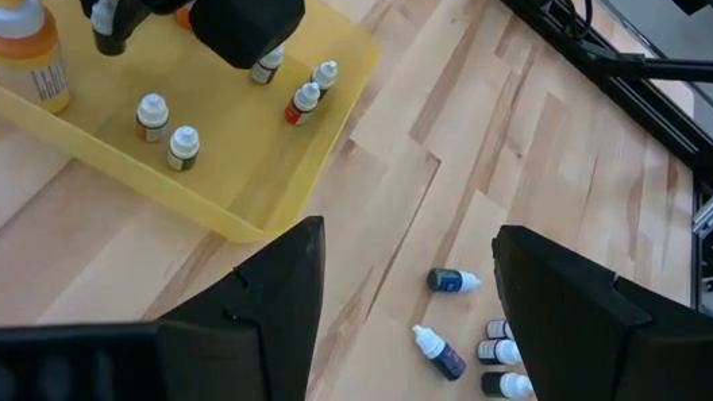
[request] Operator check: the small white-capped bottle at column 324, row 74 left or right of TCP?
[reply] left
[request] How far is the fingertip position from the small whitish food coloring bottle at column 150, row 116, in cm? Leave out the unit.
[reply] 23.1
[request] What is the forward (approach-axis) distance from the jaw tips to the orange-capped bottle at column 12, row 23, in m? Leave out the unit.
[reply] 0.120
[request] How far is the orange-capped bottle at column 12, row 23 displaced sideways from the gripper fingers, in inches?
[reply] left: 7.2
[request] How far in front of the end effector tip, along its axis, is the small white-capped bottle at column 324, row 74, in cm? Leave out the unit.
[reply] 25.4
